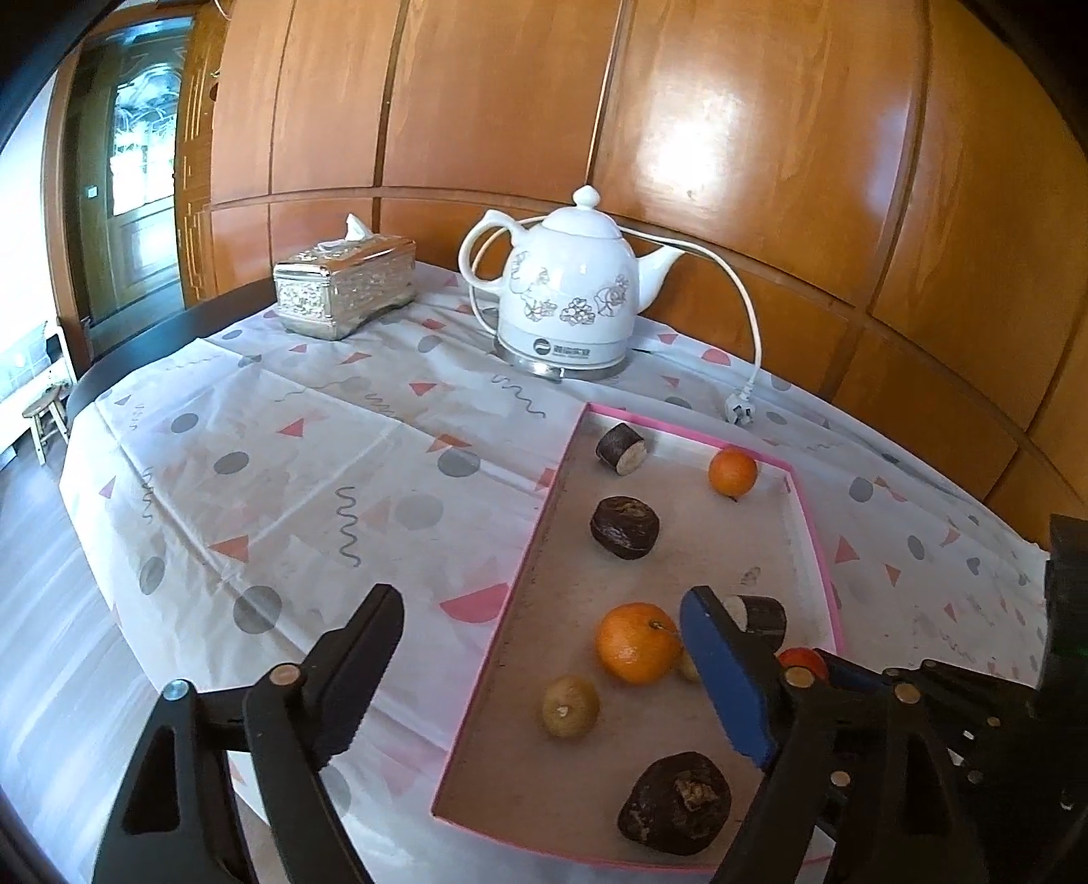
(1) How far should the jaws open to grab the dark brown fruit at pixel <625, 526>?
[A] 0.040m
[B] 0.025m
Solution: [A] 0.040m
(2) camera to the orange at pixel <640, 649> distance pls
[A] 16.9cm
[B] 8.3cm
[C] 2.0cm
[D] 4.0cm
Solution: [A] 16.9cm
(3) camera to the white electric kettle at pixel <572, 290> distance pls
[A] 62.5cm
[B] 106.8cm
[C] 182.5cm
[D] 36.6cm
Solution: [D] 36.6cm
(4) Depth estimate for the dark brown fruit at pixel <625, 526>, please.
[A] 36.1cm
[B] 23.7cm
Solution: [B] 23.7cm
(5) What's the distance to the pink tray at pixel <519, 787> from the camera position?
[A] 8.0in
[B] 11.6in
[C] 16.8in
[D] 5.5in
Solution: [D] 5.5in
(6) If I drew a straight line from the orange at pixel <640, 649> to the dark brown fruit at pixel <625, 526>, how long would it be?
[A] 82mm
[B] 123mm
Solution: [A] 82mm
